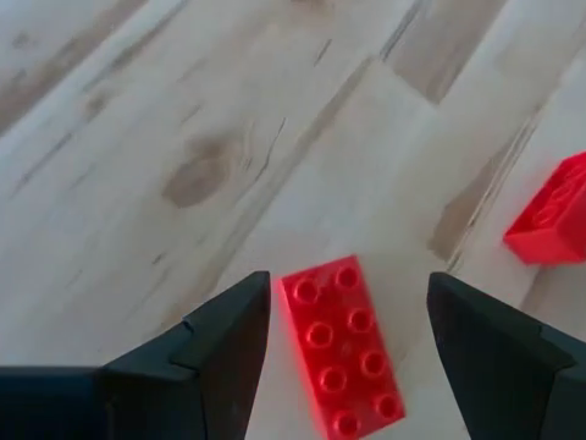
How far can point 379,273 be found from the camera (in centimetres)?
17.1

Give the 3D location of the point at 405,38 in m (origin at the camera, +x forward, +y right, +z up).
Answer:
(0.196, 0.057, 0.092)

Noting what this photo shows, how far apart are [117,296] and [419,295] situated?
0.123 metres

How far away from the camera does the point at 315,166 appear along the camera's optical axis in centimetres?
17.4

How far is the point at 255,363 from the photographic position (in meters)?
0.090

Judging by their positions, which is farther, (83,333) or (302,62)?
(302,62)

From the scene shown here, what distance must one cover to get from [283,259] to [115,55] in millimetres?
109

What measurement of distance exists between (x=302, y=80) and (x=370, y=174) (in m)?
0.053

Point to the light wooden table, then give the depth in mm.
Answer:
[110, 146], 160 mm

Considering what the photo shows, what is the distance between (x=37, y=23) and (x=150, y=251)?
10.2cm

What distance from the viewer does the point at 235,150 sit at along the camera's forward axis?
6.66 inches

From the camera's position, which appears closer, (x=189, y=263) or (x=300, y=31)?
(x=189, y=263)

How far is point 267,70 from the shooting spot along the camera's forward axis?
0.586 feet

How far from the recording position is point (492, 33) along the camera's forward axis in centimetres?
20.8

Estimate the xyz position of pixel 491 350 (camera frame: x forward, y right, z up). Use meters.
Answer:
(0.074, 0.039, -0.025)

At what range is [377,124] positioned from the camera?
184 mm

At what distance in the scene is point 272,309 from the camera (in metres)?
0.160

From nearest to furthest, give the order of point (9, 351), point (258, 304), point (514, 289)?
point (258, 304) → point (9, 351) → point (514, 289)

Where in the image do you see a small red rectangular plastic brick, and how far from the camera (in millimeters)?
[342, 346], 142 millimeters
